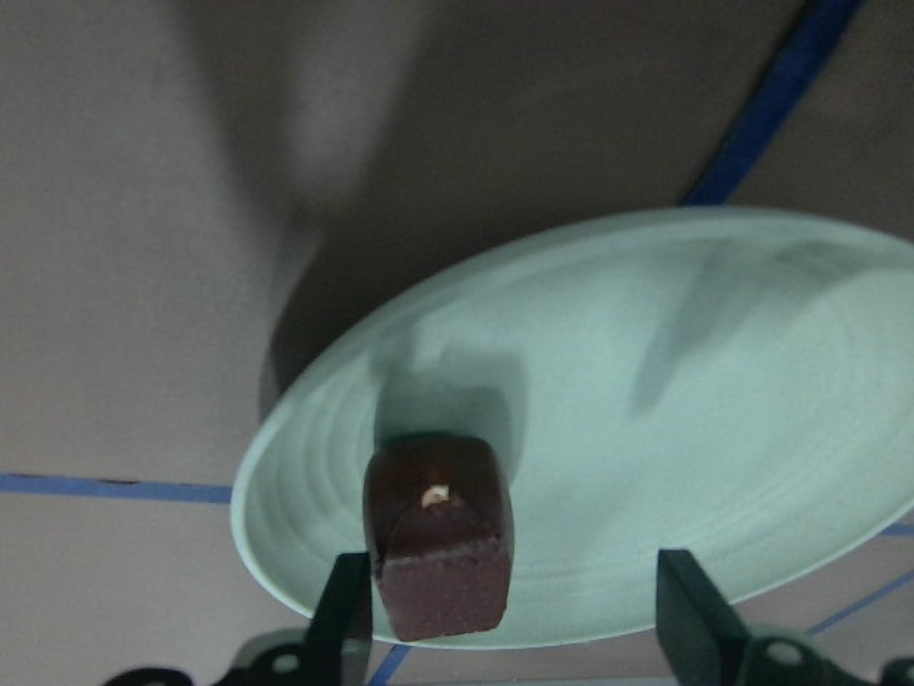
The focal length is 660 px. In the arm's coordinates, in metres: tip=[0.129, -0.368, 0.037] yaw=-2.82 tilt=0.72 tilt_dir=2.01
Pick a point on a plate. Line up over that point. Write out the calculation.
Plate: at (680, 378)
Where the gripper would land: (512, 582)
Error right in the image ~ 0.050 m
Error up in the image ~ 0.022 m
Image right, in the arm's axes = (cos(yaw), sin(yaw)) = (cos(-2.82), sin(-2.82)) = (-0.949, -0.316)
Image up, in the arm's axes = (-sin(yaw), cos(yaw)) = (0.316, -0.949)
Move = error right * image right + error up * image up = 0.050 * (-0.949, -0.316) + 0.022 * (0.316, -0.949) = (-0.040, -0.037) m
New position = tip + move = (0.129, -0.368) + (-0.040, -0.037) = (0.089, -0.405) m
Distance to move = sqrt((-0.040)**2 + (-0.037)**2) = 0.054 m
Lined up before moving (within 0.02 m)? 0.054 >= 0.02, so no
